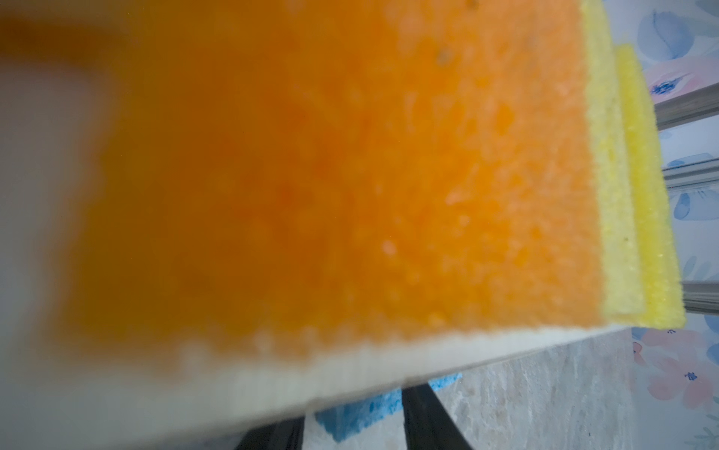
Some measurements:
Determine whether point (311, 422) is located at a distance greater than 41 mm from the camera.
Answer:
Yes.
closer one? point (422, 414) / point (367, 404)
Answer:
Point (422, 414) is nearer the lens.
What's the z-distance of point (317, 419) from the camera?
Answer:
99 mm, roughly.
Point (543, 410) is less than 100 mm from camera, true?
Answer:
No.
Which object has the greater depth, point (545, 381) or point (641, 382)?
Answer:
Point (641, 382) is the more distant one.
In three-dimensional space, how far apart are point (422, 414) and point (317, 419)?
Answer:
Close to 52 mm.
